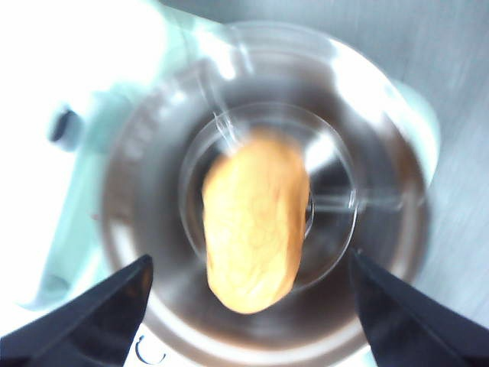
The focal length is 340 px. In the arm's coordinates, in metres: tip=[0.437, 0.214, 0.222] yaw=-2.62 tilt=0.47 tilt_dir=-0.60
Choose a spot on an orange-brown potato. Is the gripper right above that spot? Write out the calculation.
Orange-brown potato: pixel (254, 219)
Spot straight below the gripper: (271, 248)
Gap right in the image ≈ -0.008 m
Gap up in the image ≈ 0.014 m
Image right, in the arm's axes = (cos(yaw), sin(yaw)) = (cos(-2.62), sin(-2.62)) = (-0.867, -0.498)
Image up, in the arm's axes = (-sin(yaw), cos(yaw)) = (0.498, -0.867)
Move = gap right × image right + gap up × image up = -0.008 × (-0.867, -0.498) + 0.014 × (0.498, -0.867) = (0.014, -0.008) m
New position = tip + move = (0.437, 0.214) + (0.014, -0.008) = (0.451, 0.206) m
Distance to move = √(0.014² + (-0.008)²) = 0.016 m
Lined up (within 0.02 m)? 0.016 < 0.02, so yes
